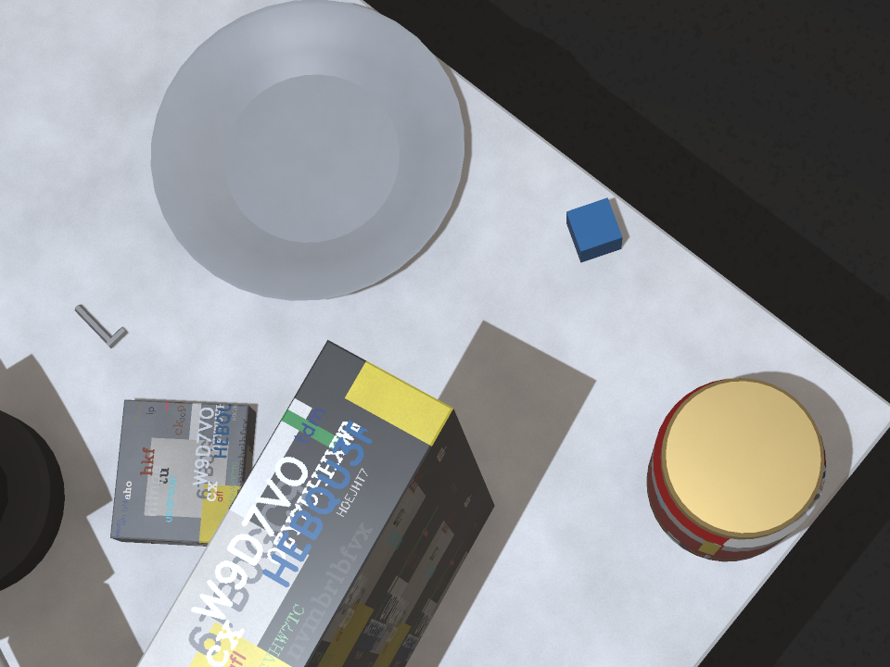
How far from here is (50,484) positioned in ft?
3.050

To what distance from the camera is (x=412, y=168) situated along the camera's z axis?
97.7 centimetres

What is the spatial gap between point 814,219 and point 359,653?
1.211 meters

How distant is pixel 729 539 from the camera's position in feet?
2.725

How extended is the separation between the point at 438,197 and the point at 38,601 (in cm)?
32.6

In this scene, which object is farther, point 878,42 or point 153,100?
point 878,42

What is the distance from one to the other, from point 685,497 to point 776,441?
0.175 feet

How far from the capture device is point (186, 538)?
0.921 metres

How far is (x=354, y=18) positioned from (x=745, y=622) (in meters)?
0.964

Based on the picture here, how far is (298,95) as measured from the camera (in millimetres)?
996

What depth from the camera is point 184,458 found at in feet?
3.054

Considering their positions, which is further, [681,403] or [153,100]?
[153,100]

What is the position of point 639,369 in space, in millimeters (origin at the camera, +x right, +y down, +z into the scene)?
(111, 20, 948)

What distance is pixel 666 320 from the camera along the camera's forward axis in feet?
3.125

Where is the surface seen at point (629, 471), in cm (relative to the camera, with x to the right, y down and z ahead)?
(10.5, 7.8, 93.5)

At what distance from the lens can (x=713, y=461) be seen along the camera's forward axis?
823 millimetres

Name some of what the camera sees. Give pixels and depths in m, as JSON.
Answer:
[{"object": "jar", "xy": [735, 469], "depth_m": 0.821}, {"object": "hex key", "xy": [100, 328], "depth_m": 0.973}]

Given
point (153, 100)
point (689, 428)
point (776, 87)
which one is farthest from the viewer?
point (776, 87)
